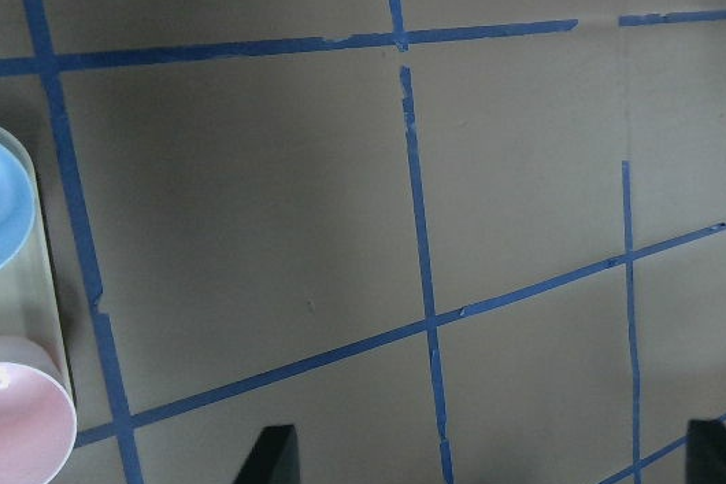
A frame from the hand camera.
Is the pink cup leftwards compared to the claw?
yes
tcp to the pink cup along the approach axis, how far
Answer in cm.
Something like 20.7 centimeters.
